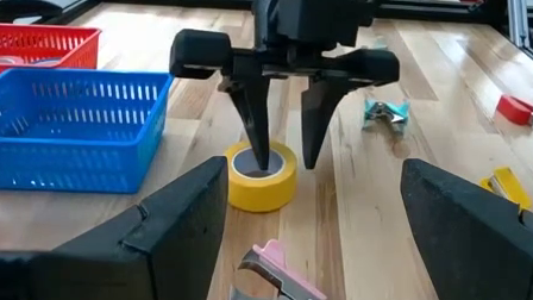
Should the camera swing left or right to bring the blue basket at (56,130) toward the centre of the view?
left

Someone sees this photo reflected in a mirror. Which half, left or right, should they look at to find the blue basket at (56,130)?
right

